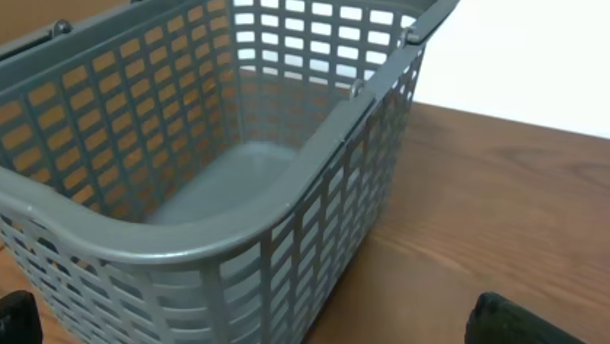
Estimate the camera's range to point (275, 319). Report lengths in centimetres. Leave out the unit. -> 33.1
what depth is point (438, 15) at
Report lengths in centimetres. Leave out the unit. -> 39.4
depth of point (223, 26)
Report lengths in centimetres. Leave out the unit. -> 58.3
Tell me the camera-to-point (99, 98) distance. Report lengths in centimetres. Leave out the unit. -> 43.3
